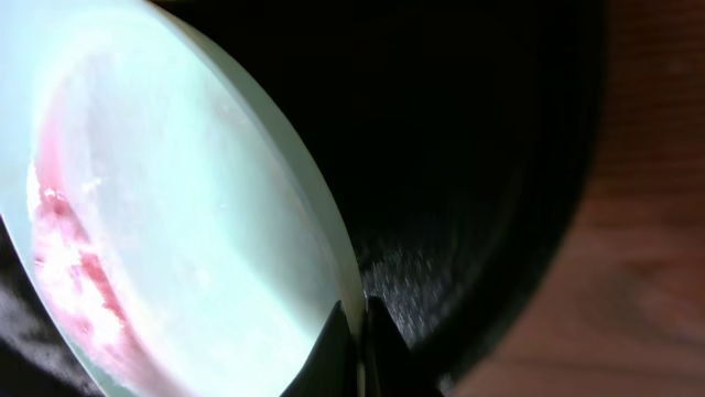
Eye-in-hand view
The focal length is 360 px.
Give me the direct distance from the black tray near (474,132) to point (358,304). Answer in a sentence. It's about 0.09 meters.
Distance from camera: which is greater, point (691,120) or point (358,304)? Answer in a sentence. My answer is point (691,120).
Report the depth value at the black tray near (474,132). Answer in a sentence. It's about 0.15 meters away.
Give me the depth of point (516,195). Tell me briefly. Approximately 0.15 meters.
